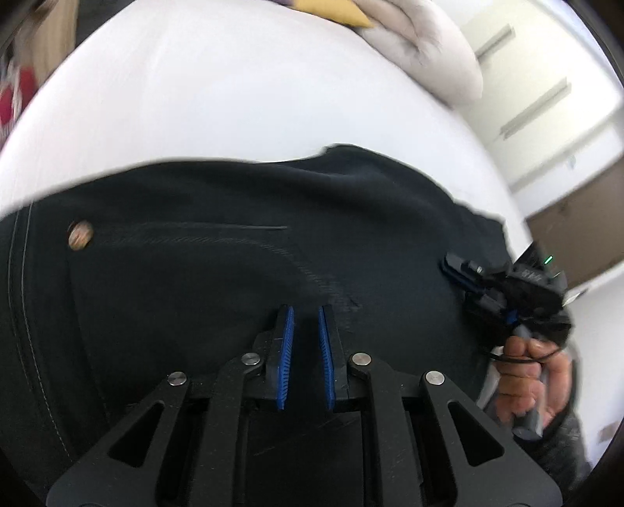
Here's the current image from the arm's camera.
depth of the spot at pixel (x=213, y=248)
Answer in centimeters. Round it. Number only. 11
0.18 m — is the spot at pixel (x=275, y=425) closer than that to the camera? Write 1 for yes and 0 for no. 1
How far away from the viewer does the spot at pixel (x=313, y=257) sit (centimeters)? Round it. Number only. 15
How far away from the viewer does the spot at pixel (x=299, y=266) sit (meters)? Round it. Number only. 0.14
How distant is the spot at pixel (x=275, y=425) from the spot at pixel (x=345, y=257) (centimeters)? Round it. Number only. 11
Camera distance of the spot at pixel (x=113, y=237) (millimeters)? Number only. 90
